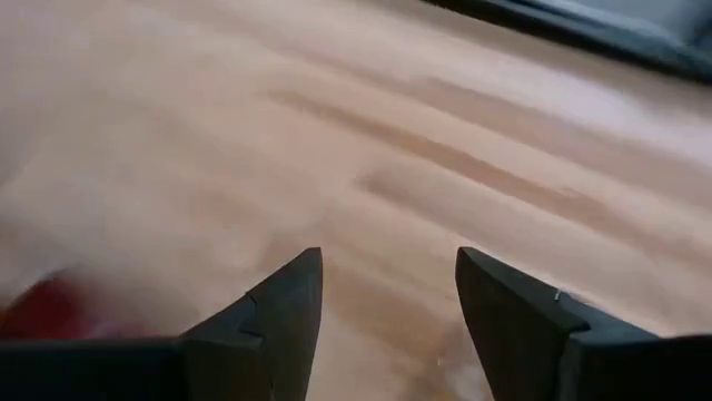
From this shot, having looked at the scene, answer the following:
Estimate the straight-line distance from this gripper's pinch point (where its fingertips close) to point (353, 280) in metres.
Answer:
0.154

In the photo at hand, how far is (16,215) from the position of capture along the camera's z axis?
29.1 centimetres

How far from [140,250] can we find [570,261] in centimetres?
31.6

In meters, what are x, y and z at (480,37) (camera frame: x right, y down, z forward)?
(0.100, -0.140, 0.308)

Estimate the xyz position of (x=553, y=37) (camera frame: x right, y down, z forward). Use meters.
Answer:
(0.159, -0.136, 0.298)

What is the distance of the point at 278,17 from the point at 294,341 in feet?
1.086

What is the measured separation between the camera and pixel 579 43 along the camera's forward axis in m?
0.294

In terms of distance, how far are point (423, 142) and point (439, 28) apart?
4.33 inches

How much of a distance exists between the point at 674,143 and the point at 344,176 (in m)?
0.249

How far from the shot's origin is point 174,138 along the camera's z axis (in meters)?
0.302

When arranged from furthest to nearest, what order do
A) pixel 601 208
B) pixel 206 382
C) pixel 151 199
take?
pixel 151 199
pixel 601 208
pixel 206 382

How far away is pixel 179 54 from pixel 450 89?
24.5 centimetres

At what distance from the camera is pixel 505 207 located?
0.865 ft

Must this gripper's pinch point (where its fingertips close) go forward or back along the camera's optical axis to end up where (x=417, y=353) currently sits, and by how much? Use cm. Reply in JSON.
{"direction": "forward", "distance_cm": 13.0}

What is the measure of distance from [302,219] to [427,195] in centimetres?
9.6

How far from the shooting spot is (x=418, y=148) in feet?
0.927

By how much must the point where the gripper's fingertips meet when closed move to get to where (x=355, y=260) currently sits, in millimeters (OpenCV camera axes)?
(-16, 24, 152)

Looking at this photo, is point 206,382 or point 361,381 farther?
point 361,381

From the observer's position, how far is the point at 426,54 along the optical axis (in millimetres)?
307

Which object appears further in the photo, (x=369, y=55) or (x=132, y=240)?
(x=369, y=55)

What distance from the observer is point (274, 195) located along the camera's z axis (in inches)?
11.04

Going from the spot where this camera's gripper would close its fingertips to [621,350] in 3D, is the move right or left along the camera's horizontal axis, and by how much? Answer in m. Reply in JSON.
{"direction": "right", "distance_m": 0.024}

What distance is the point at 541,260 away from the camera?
0.251m

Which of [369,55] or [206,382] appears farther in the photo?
[369,55]

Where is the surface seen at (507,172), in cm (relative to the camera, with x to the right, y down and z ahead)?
(10.9, -2.2, 27.1)

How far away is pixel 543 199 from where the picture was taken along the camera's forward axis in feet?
0.863

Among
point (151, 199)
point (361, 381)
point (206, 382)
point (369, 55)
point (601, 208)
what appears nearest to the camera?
point (206, 382)
